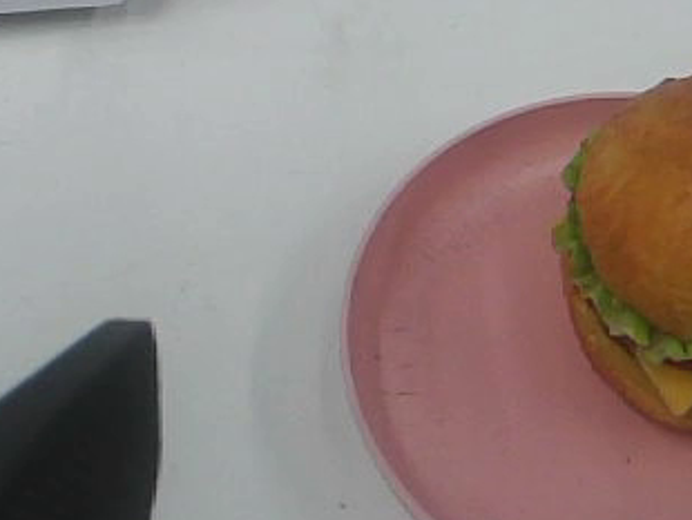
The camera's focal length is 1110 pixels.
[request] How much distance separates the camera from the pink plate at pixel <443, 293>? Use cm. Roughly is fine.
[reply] Measured from the camera, the pink plate at pixel <443, 293> is 41 cm away.
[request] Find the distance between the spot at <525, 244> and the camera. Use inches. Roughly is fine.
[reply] The spot at <525, 244> appears at a camera distance of 16 in.
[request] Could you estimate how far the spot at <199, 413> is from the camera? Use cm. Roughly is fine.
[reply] Along the camera's viewing axis, the spot at <199, 413> is 41 cm out.
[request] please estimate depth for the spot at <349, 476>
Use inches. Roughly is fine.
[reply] Along the camera's viewing axis, the spot at <349, 476> is 15 in out.
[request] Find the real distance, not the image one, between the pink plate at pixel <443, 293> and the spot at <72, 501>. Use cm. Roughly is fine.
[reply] The vector from the pink plate at pixel <443, 293> to the spot at <72, 501> has a length of 32 cm.
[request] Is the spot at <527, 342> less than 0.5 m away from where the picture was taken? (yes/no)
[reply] yes
